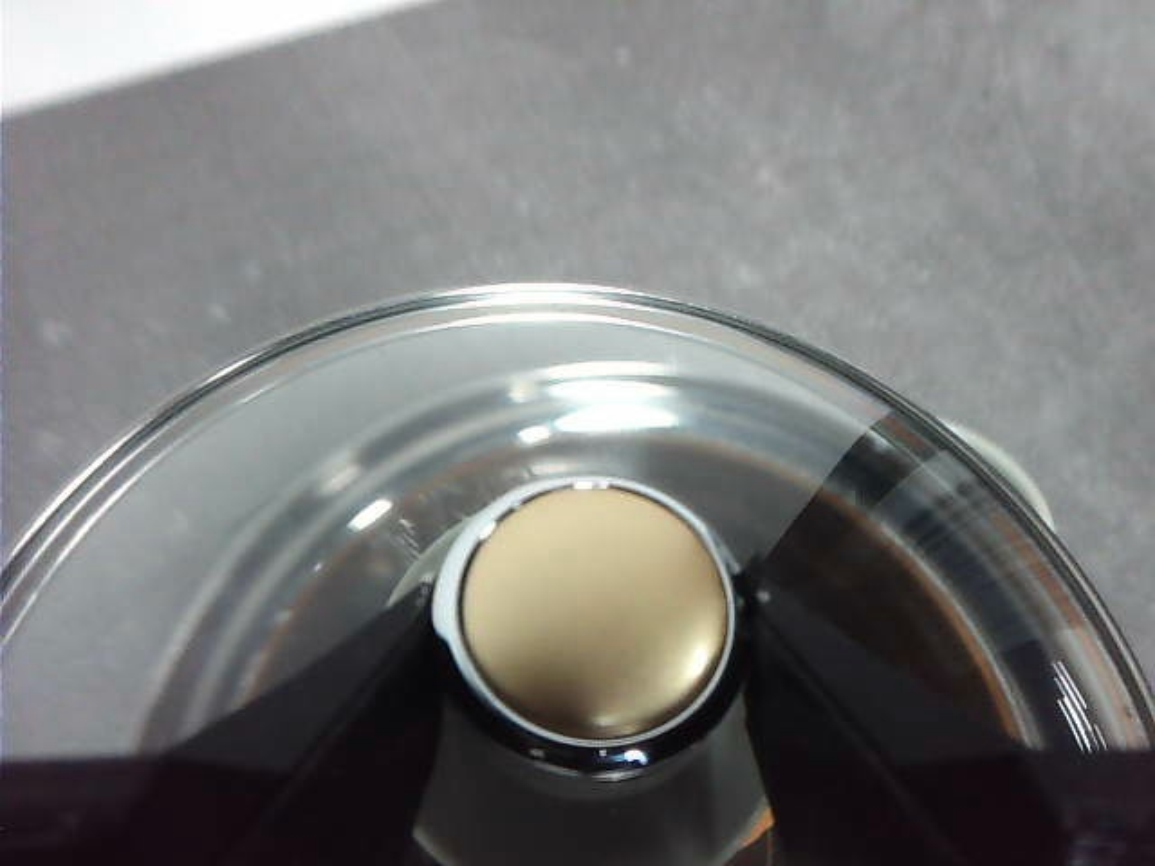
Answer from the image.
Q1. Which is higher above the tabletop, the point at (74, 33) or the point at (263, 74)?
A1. the point at (74, 33)

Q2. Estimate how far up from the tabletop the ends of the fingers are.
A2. 21.9 centimeters

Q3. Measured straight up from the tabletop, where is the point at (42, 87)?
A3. 1.5 centimeters

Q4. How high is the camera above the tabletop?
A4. 34.4 centimeters

